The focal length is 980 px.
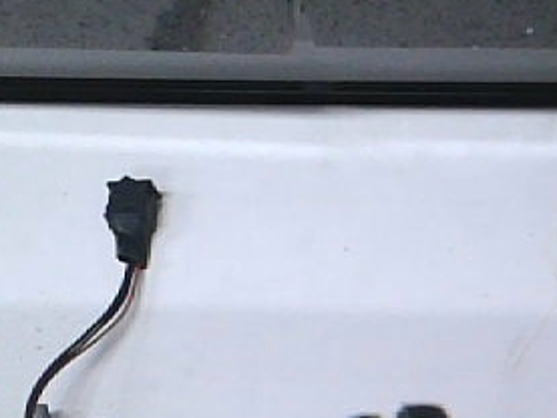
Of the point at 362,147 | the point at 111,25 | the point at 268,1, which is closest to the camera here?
the point at 268,1

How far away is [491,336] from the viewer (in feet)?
1.301

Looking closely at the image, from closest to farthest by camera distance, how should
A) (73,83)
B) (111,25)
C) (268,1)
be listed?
(268,1), (111,25), (73,83)

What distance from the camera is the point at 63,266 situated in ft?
1.493

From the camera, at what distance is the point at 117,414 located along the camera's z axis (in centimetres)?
41.4

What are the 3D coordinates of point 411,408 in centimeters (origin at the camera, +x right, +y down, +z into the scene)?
(1.5, 2.3, 11.0)

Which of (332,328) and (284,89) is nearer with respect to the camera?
(332,328)

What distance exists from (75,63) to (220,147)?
0.079 m

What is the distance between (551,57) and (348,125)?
10.0 cm

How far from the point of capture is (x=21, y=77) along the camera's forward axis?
0.507 metres

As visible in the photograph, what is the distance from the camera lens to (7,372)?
1.422ft

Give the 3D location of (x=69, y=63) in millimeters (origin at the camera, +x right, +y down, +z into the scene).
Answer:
(-97, -69, 482)

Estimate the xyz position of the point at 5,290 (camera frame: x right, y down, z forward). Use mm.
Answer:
(-119, 36, 455)

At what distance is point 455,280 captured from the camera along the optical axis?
412 millimetres

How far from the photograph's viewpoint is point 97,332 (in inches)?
16.72

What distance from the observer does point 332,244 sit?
433mm

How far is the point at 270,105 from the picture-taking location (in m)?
0.477

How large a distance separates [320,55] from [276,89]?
3.8 cm

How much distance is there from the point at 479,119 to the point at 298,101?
0.286 ft

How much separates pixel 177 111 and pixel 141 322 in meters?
0.110

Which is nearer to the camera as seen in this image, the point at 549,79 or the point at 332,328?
the point at 332,328

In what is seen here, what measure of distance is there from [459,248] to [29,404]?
7.32 inches

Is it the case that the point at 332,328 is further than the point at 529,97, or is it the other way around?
the point at 529,97
